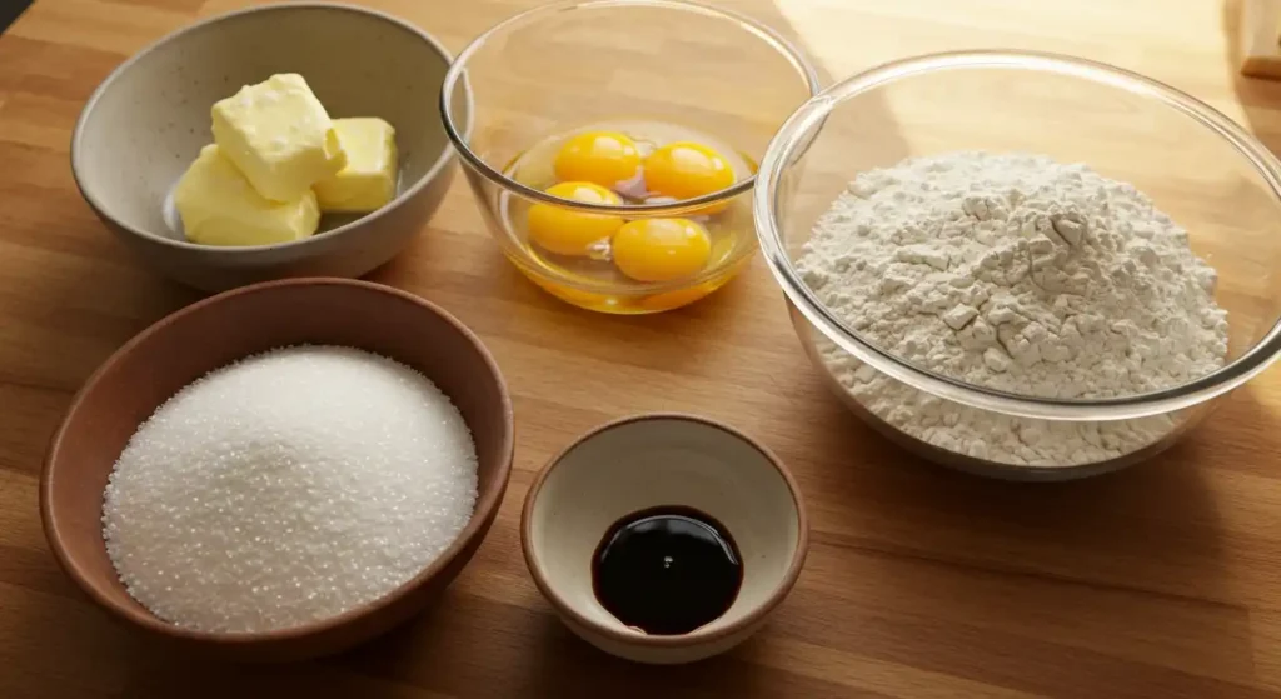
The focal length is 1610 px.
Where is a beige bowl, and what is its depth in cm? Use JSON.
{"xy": [657, 482], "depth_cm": 57.3}
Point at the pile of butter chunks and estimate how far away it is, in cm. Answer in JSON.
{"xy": [282, 168], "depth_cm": 64.4}
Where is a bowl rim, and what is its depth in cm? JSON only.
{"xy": [317, 627], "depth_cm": 50.4}
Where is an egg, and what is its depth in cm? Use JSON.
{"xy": [661, 249], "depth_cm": 64.7}
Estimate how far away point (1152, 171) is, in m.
0.676
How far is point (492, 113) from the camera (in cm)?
72.4
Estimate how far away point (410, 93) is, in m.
0.731
